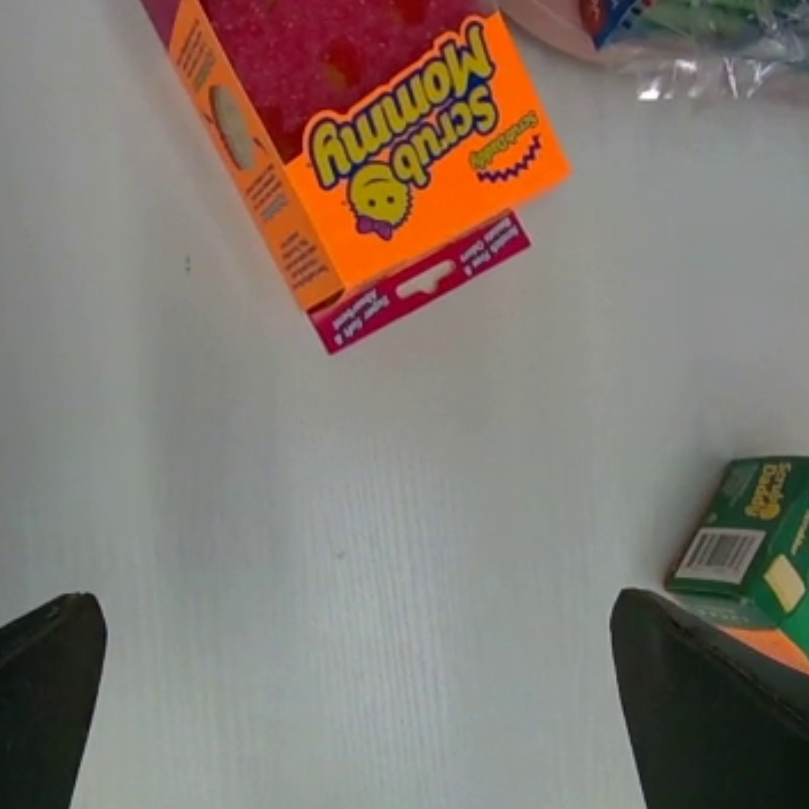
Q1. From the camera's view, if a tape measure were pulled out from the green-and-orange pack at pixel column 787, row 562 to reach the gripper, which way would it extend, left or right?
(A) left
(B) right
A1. A

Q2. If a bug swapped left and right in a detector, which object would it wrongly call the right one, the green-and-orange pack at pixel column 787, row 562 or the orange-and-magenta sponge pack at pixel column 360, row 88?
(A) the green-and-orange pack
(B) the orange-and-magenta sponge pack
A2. B

